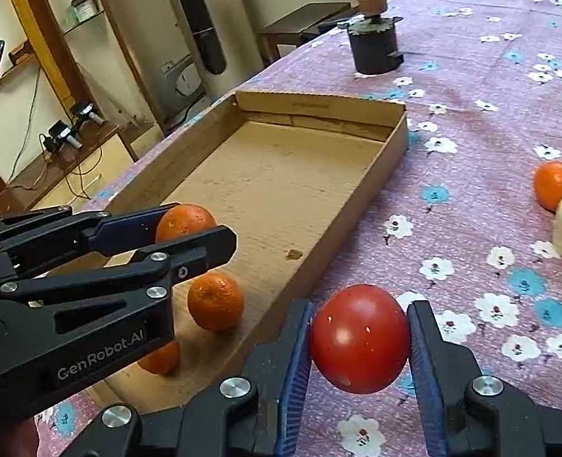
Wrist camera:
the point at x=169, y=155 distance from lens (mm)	382
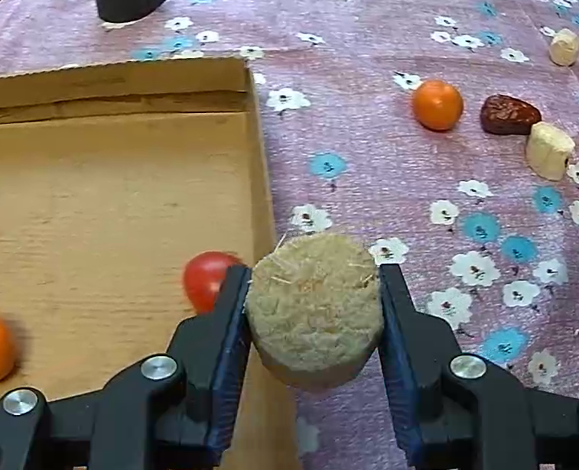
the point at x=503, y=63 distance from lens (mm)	338
